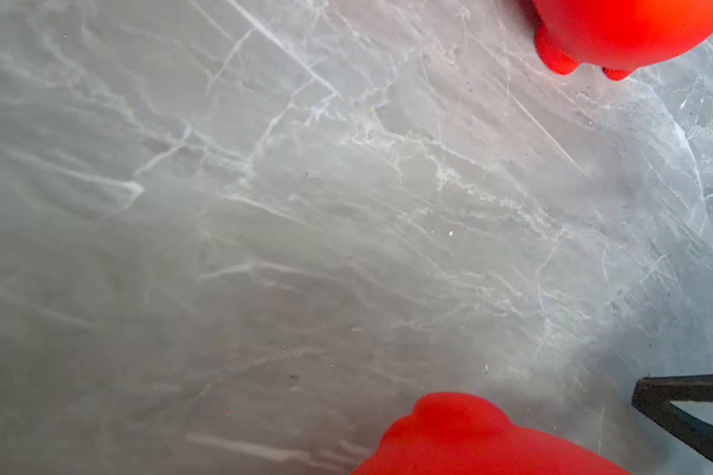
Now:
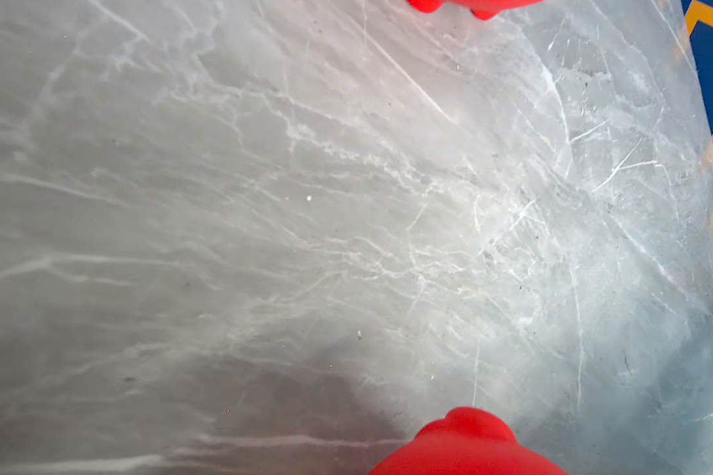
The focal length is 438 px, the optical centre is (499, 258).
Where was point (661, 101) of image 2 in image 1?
out of view
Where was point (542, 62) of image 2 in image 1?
[674, 120]
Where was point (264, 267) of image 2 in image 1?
[409, 291]
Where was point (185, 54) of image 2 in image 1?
[365, 108]
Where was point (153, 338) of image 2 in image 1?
[315, 343]
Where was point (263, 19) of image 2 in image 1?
[426, 81]
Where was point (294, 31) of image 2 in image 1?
[450, 90]
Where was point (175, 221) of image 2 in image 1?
[343, 243]
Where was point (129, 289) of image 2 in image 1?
[303, 297]
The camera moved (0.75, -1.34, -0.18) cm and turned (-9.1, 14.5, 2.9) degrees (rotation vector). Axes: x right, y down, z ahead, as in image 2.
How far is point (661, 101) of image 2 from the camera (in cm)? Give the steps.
Same point in image 1: out of view, so can't triangulate
Depth by eye ≈ 46.6 cm
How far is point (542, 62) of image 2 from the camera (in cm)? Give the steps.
Same point in image 1: (674, 120)
Lens distortion: small, but non-square pixels can throw off triangulation
Depth by eye ≈ 30.1 cm
